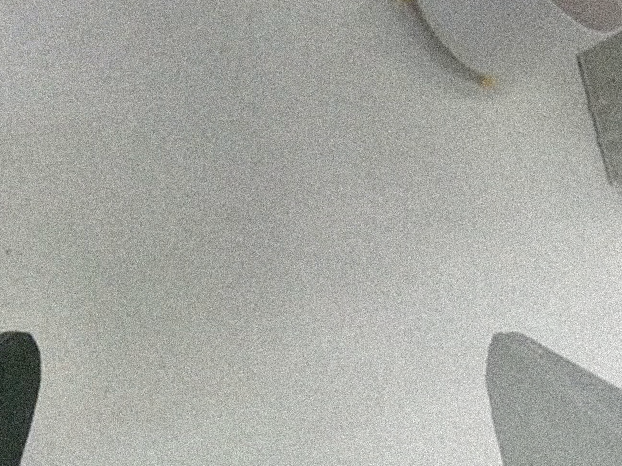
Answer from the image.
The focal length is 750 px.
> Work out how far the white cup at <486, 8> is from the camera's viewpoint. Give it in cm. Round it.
48
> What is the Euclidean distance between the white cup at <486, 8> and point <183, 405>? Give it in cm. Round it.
31
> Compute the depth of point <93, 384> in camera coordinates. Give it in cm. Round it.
32
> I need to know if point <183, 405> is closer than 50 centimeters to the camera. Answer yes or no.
Yes
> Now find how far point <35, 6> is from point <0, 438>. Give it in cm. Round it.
28
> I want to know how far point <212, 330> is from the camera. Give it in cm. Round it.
36
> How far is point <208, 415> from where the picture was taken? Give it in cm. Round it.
35
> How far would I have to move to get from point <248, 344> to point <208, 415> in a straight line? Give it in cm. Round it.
4
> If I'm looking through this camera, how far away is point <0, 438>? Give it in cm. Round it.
13
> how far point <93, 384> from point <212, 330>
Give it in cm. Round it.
7
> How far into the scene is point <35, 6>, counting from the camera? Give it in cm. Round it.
36
